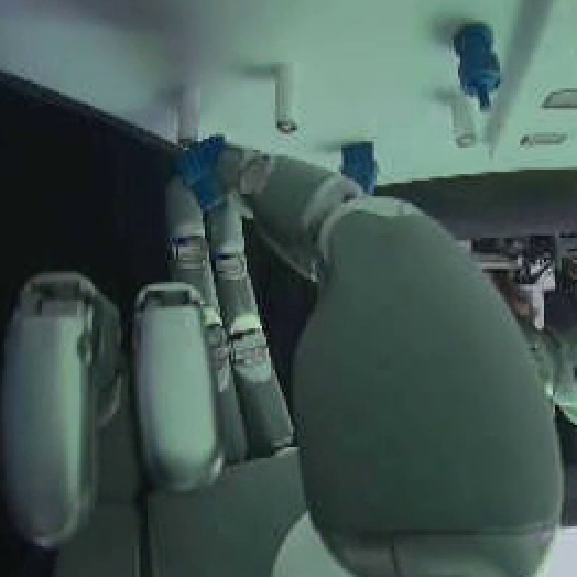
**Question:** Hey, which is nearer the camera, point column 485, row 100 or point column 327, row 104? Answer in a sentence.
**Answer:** Of point column 485, row 100 and point column 327, row 104, nearest the camera position is point column 485, row 100.

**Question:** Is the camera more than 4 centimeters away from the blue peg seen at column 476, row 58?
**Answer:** yes

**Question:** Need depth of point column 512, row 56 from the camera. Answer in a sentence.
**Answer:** From the look of it, point column 512, row 56 is 7.5 centimeters from the camera.

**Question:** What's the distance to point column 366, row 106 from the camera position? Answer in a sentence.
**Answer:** The distance from the camera to point column 366, row 106 is 12.4 centimeters.

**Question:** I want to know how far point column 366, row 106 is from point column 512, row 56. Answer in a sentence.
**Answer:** distance from point column 366, row 106 to point column 512, row 56 is roughly 6.6 centimeters

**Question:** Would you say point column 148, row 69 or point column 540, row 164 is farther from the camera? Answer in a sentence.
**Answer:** Ranking point column 148, row 69 and point column 540, row 164 by depth, the farther comes out as point column 540, row 164.

